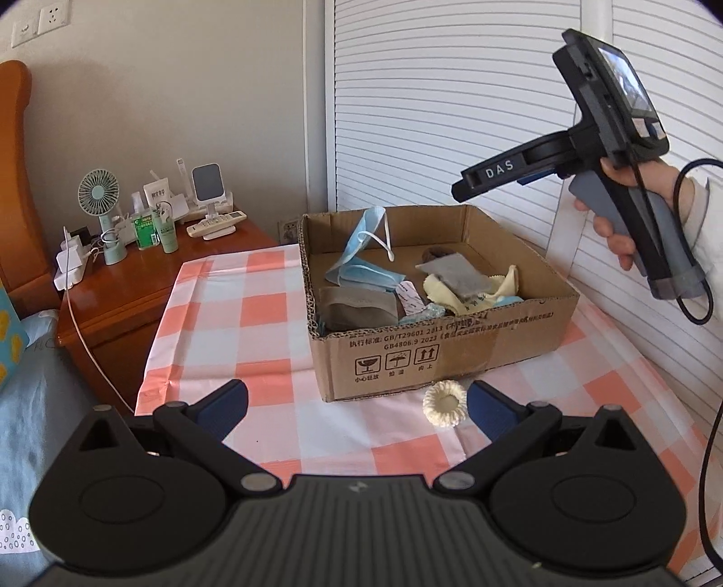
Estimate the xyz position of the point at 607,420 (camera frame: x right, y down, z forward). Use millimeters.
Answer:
(71, 33, 71)

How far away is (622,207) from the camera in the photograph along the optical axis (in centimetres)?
15.9

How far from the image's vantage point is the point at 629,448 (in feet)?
0.198

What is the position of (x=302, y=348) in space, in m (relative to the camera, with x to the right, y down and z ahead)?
(-0.056, 0.046, 0.334)

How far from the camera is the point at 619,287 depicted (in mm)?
398

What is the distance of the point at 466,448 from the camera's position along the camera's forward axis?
0.240 meters

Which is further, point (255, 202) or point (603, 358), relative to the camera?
point (255, 202)

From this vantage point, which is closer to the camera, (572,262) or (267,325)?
(267,325)

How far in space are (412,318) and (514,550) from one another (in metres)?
0.279

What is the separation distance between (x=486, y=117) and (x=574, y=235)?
269 mm

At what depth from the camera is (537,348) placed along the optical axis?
300 mm

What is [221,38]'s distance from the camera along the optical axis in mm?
635

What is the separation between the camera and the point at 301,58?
793mm

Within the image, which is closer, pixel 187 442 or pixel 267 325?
pixel 187 442

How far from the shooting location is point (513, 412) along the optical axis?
0.096m

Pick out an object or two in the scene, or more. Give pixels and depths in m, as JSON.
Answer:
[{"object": "cardboard box", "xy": [443, 356], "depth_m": 0.270}, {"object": "small fan", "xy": [101, 212], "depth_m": 0.548}, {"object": "cream scrunchie", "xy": [444, 404], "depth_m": 0.265}, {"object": "grey cloth", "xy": [454, 271], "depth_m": 0.375}, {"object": "yellow cloth", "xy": [448, 296], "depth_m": 0.343}, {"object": "checked tablecloth", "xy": [235, 316], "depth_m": 0.374}]

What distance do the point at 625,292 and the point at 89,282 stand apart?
97.6cm
